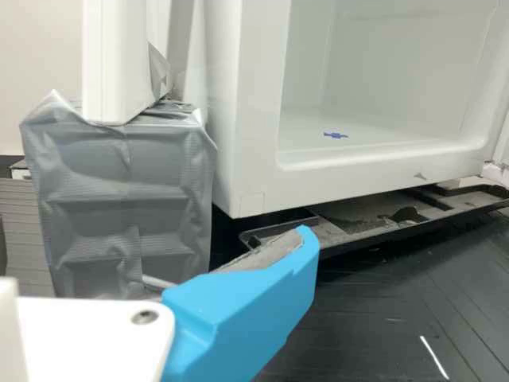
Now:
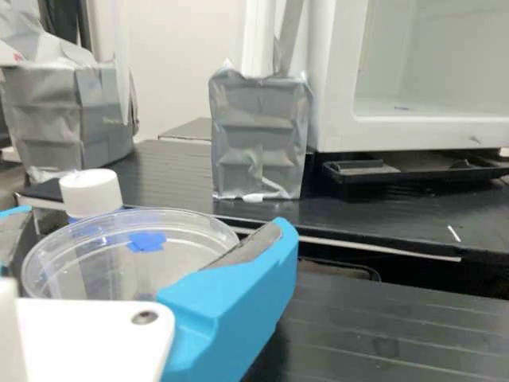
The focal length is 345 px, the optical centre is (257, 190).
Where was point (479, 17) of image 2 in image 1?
[412, 20]
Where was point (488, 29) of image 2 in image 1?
[422, 35]
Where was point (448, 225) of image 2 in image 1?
[419, 333]
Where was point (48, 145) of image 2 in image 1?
out of view
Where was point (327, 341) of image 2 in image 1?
out of view
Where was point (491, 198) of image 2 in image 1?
[451, 260]
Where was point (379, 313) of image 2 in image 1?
out of view
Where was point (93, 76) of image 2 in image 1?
out of view
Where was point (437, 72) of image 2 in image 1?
[365, 82]
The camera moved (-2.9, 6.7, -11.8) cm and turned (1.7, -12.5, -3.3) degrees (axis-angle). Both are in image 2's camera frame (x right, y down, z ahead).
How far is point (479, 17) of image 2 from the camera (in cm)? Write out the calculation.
Match in image 1: (412, 20)
Lens distortion: small
With the camera's turn undone = (412, 20) rotated by (-1.7, 12.5, 3.3) degrees = (522, 23)
Parallax in x = 522 - 479 = 43 px
Pixels from centre = 522 - 257 = 265 px
Depth = (focal length × move right - pixels from centre × move ahead) / parallax = (345 × (-2.9) - 265 × (-11.8)) / 43 = (-1000.5 - (-3127)) / 43 = 2126.5 / 43 = 49.5 cm
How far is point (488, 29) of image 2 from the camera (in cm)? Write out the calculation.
Match in image 1: (422, 35)
Lens distortion: small
With the camera's turn undone = (422, 35) rotated by (-1.7, 12.5, 3.3) degrees = (534, 39)
Parallax in x = 534 - 488 = 46 px
Pixels from centre = 534 - 257 = 277 px
Depth = (focal length × move right - pixels from centre × move ahead) / parallax = (345 × (-2.9) - 277 × (-11.8)) / 46 = (-1000.5 - (-3268.6)) / 46 = 2268.1 / 46 = 49.3 cm
